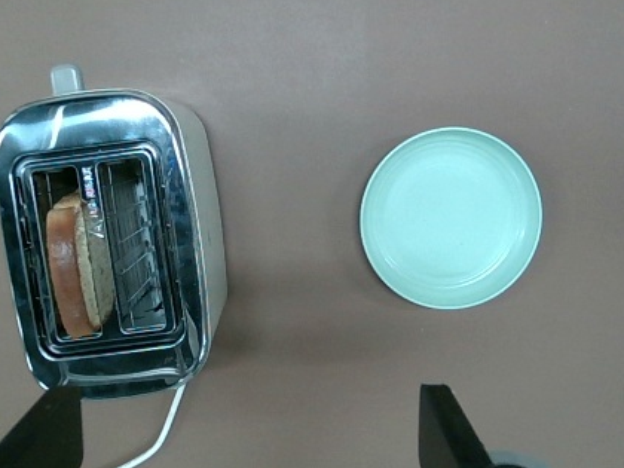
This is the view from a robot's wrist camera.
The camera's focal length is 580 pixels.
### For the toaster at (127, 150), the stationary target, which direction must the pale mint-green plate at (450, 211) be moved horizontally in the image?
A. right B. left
B. left

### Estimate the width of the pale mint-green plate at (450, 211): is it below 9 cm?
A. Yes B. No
B. No

